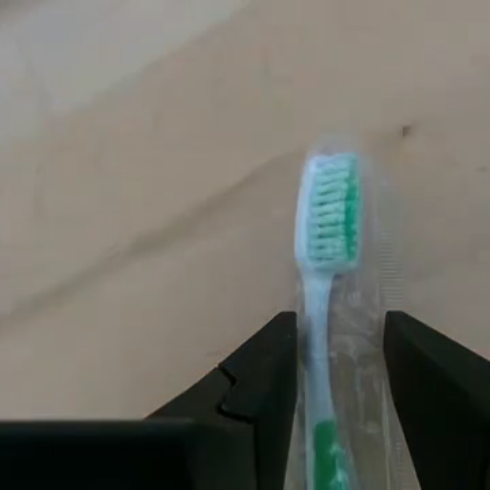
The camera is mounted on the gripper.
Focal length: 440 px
In end-effector coordinates, the vertical delta from the gripper's pointing axis to the wrapped green toothbrush at (x=330, y=217) is 1 inch up.
